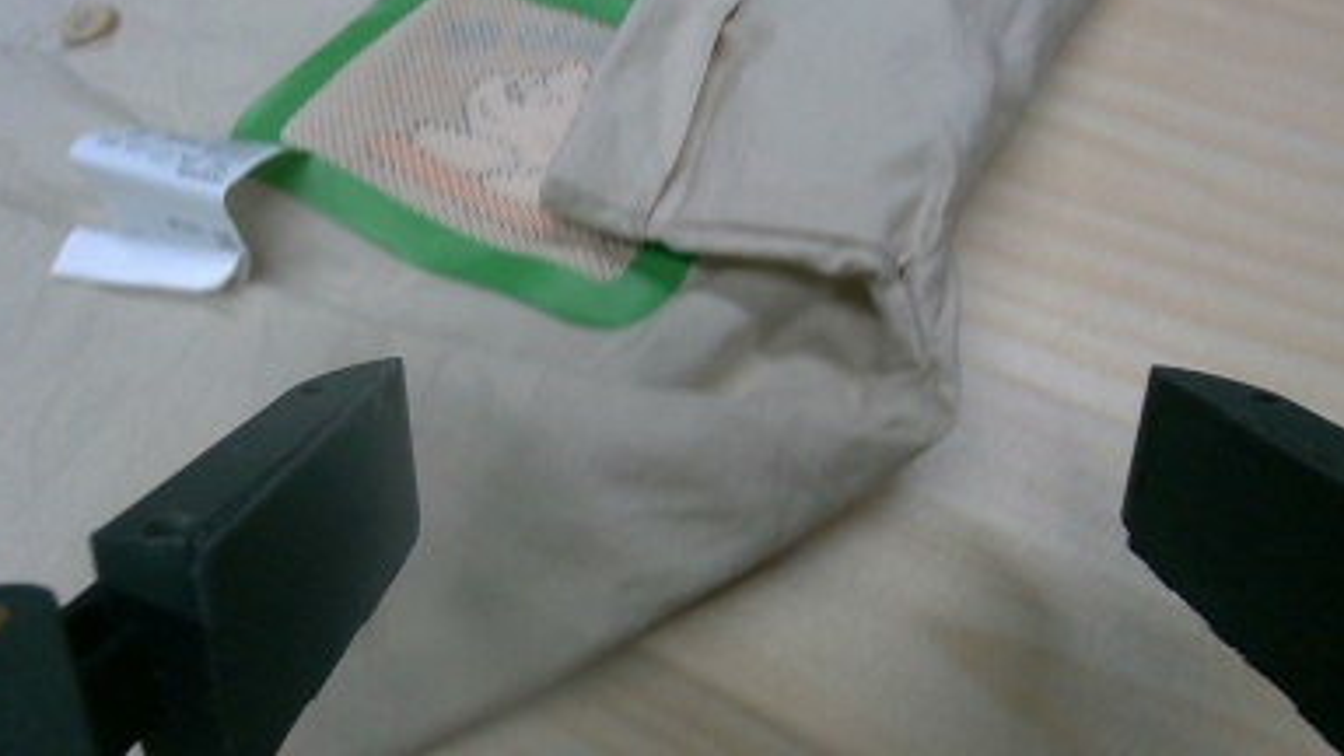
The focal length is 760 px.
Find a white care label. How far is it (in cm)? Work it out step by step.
Location: (173, 246)
Edges: (158, 290), (175, 137)
Span in the image = √((175 - 158)² + (290 - 137)²) = 154 px
Actual span ≈ 2.5 cm
Depth = focal length · actual span / span in the image = 760 · 2.5 / 154 = 12.3 cm
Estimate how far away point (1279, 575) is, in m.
0.068
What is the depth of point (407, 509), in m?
0.080
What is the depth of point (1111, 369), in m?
0.124
